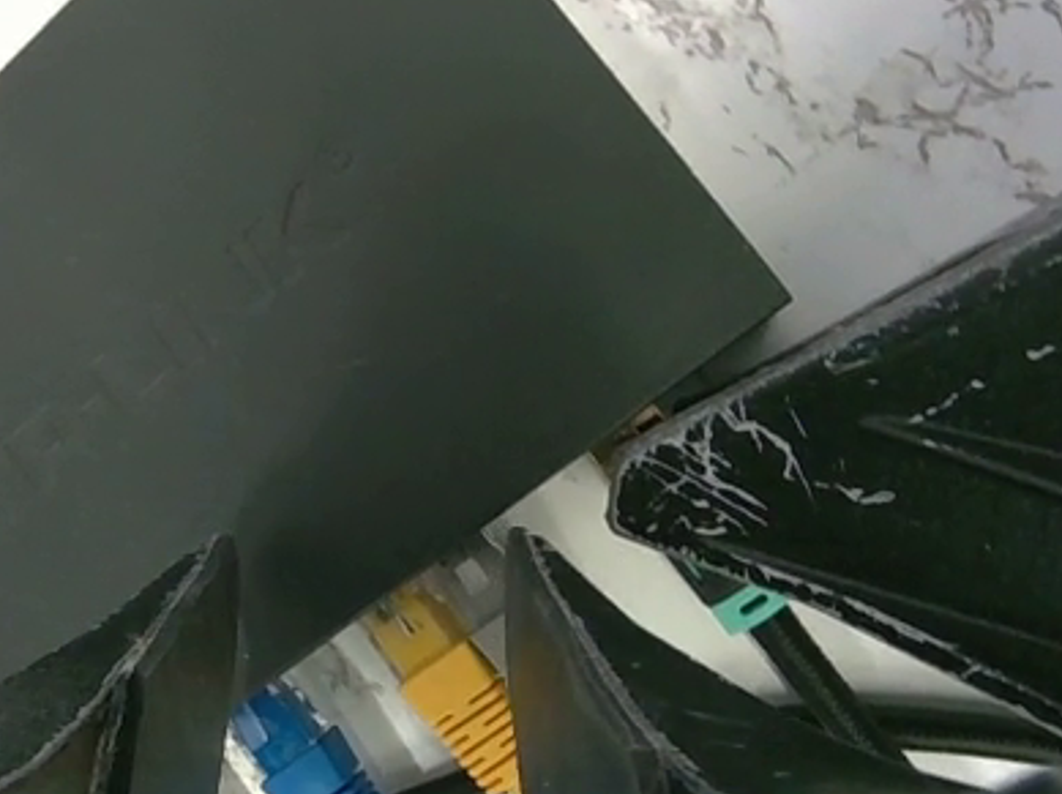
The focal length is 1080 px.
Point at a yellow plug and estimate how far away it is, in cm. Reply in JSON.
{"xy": [451, 686], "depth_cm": 15.9}
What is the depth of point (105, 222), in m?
0.160
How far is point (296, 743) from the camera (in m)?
0.166
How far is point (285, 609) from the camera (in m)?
0.156
